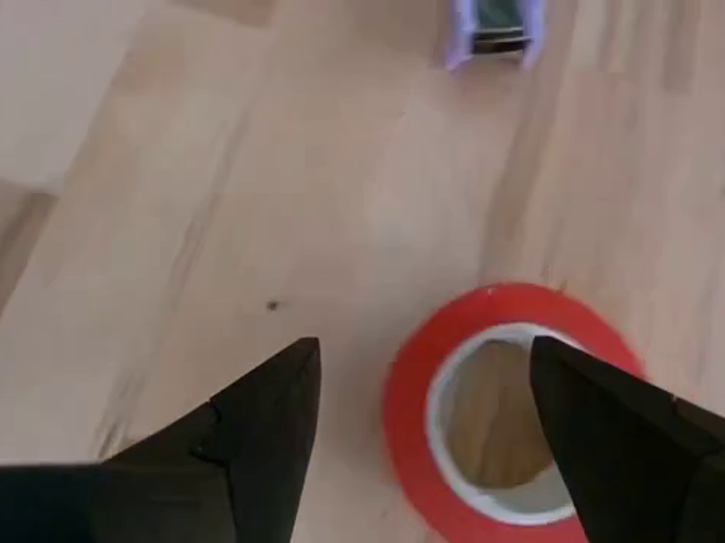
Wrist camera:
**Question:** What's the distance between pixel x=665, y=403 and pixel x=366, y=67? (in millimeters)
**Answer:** Roughly 126 mm

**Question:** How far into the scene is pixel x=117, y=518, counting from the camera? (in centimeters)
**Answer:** Roughly 3.8 cm

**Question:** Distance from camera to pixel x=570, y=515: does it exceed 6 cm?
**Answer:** Yep

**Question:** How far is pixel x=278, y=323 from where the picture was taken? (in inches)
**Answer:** Roughly 5.4 in

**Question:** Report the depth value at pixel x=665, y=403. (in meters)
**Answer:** Roughly 0.070 m

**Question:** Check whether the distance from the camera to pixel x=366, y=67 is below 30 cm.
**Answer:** Yep

